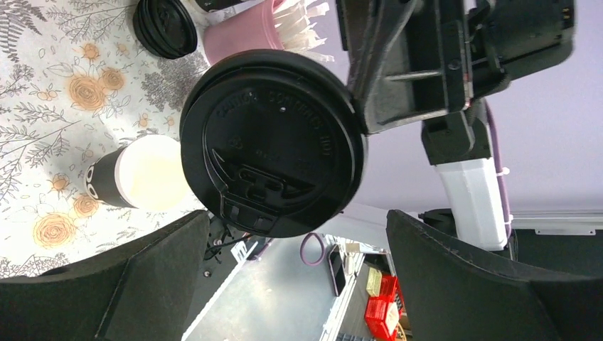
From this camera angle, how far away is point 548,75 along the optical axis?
58.7 cm

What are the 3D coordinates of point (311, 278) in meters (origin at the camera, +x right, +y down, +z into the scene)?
(0.023, 0.279, 0.815)

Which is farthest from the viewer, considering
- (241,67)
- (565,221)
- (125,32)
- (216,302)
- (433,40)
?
(565,221)

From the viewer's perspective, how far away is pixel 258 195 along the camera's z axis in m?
0.14

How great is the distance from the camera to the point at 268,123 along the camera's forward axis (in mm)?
124

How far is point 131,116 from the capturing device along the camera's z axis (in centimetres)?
42.9

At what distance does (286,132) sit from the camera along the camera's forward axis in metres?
0.13

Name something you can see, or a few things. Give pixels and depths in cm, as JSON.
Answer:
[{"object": "round black lid", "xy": [274, 142], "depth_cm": 12.9}]

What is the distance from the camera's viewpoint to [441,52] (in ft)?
0.56

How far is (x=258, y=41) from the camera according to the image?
1.670 feet

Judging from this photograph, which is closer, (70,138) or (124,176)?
(124,176)

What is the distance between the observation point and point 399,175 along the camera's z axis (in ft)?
2.57

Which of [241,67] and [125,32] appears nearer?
[241,67]

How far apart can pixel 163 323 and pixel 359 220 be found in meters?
0.41

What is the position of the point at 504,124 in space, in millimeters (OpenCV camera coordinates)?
(443, -108, 666)

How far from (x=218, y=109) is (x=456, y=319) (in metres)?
0.11

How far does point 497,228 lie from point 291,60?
1.201 feet

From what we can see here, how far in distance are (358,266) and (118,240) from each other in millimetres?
867
